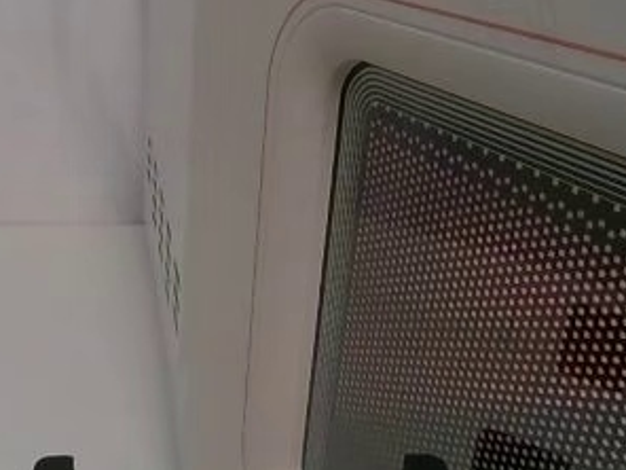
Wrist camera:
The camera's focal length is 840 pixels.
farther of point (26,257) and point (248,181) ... Point (26,257)
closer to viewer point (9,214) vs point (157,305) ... Point (157,305)
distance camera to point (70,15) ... 49.9 cm
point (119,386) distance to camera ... 41.2 cm
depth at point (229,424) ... 27.2 cm
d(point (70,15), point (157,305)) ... 18.9 cm
